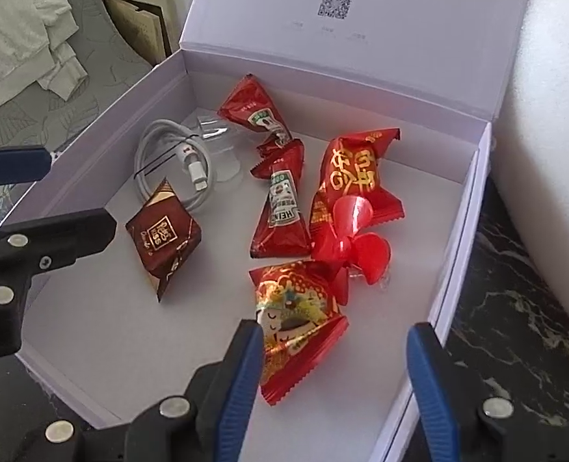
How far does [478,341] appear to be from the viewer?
184 millimetres

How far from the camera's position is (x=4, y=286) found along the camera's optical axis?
91mm

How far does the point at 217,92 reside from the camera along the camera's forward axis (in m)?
0.283

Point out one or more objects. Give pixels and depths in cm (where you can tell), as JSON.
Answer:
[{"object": "brown chocolate packet", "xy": [162, 235], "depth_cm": 21.6}, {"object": "open white gift box", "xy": [122, 101], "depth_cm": 23.7}, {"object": "red plastic propeller", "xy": [356, 247], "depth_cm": 18.5}, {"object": "coiled white cable", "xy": [171, 156]}]

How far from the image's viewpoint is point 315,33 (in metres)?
0.224

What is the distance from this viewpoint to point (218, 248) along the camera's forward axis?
22.8cm

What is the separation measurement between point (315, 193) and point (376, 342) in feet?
0.302

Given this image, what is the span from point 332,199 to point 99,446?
0.573 ft

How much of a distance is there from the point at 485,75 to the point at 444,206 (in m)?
0.083

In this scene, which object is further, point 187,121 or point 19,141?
point 19,141

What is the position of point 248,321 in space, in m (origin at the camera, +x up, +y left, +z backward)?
(-0.026, 0.011, -0.113)

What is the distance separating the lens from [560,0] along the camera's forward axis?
146 mm

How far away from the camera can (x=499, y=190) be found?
0.233m

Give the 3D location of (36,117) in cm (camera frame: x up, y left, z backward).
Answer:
(23.5, 53.9, -71.6)

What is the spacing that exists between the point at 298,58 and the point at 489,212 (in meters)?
0.156

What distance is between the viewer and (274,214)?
0.223m

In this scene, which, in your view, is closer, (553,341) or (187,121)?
(553,341)

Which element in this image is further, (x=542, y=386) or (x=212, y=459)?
(x=542, y=386)
